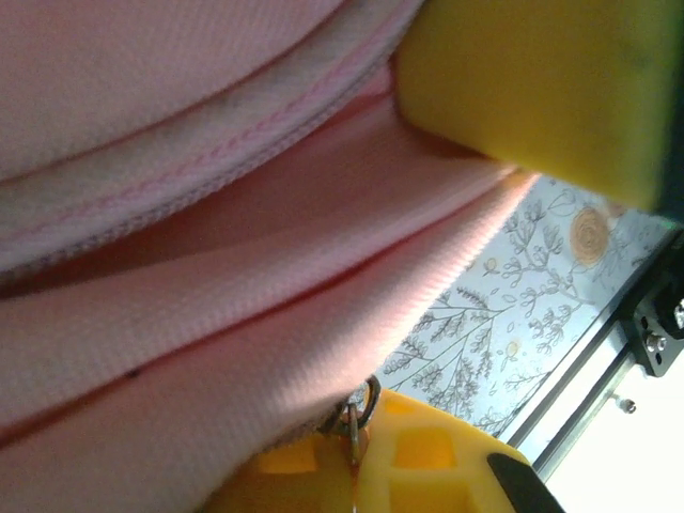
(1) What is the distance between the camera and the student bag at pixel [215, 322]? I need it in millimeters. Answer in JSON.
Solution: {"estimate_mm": 55}
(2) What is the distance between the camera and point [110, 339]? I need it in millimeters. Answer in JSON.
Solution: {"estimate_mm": 51}
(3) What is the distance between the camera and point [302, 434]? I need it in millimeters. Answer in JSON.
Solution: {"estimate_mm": 63}
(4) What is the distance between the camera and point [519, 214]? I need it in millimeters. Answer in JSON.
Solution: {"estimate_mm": 244}
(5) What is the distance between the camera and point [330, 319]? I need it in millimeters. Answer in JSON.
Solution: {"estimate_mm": 56}
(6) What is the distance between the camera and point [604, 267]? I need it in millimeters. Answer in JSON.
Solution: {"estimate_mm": 284}
